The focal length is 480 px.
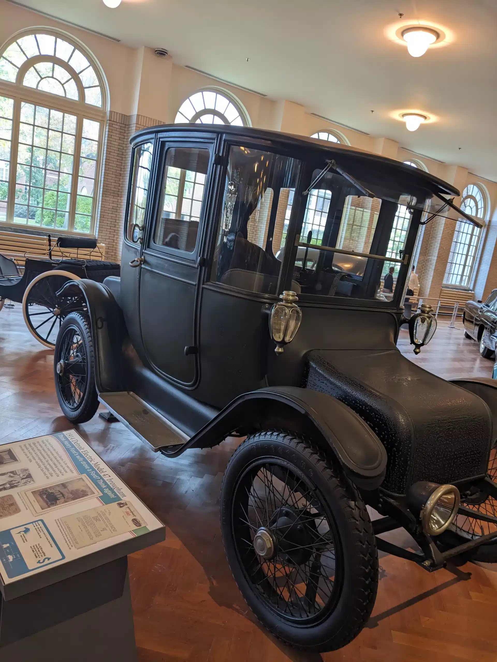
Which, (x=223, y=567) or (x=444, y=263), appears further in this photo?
(x=444, y=263)

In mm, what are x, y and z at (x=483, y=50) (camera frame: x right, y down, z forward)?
(3831, -4573, 7871)

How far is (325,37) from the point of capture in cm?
839

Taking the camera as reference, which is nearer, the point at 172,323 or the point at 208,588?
the point at 208,588

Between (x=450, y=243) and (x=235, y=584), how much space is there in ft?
55.8

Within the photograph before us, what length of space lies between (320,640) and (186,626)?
53 cm

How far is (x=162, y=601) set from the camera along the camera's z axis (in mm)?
1979

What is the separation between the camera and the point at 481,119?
37.6 feet

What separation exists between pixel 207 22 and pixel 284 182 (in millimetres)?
7968

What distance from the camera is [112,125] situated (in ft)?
33.5

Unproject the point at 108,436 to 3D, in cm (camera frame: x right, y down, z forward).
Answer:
(-98, 74, 340)

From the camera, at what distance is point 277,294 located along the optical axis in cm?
223

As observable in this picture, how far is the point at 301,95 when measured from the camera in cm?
1191

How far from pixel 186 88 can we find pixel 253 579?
11.4 meters

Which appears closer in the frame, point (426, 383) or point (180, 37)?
point (426, 383)

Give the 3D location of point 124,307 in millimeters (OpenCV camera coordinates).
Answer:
(-831, -157, 3248)

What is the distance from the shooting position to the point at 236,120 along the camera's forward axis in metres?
12.4

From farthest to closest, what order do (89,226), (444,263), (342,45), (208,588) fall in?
1. (444,263)
2. (89,226)
3. (342,45)
4. (208,588)

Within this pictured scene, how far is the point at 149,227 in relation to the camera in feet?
9.49

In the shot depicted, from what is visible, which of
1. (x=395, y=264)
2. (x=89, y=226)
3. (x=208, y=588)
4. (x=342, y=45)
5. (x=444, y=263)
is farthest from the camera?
(x=444, y=263)

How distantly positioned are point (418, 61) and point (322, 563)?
9.19 m

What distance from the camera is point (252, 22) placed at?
324 inches

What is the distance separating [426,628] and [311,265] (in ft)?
5.42
